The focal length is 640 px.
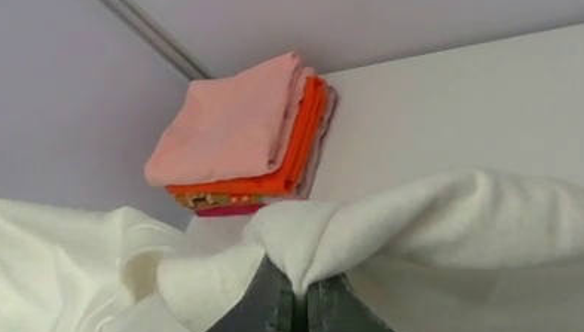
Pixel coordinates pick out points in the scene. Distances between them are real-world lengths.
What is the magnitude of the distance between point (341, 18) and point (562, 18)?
0.985ft

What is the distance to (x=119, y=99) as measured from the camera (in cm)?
104.5

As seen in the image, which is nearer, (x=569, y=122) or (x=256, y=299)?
(x=256, y=299)

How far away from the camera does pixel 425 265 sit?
0.146m

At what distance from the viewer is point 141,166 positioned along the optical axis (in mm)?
1073

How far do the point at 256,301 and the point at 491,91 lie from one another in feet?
2.505

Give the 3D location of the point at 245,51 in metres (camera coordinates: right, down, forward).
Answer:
(-0.075, -0.189, 1.068)

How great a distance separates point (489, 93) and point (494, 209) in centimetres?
71.2

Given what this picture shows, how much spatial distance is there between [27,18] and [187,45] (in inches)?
10.44

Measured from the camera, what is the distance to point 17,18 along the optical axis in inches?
35.78

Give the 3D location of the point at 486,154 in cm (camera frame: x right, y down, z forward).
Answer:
(23.4, -1.4, 76.6)

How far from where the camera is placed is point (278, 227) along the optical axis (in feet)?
0.428

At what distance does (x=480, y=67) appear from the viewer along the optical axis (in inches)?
33.41

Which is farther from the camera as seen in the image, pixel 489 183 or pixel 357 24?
pixel 357 24

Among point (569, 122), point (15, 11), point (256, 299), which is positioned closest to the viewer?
point (256, 299)

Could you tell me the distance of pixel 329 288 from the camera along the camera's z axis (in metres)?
0.111

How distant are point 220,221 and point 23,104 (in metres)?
0.333

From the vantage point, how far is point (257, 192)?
0.900m

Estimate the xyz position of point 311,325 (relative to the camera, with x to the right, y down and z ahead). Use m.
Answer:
(0.003, 0.025, 0.098)

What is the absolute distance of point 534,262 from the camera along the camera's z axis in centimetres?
14.7

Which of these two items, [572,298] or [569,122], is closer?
[572,298]

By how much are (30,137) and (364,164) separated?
472mm

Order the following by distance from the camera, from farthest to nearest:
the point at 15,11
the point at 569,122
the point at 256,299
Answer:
1. the point at 15,11
2. the point at 569,122
3. the point at 256,299
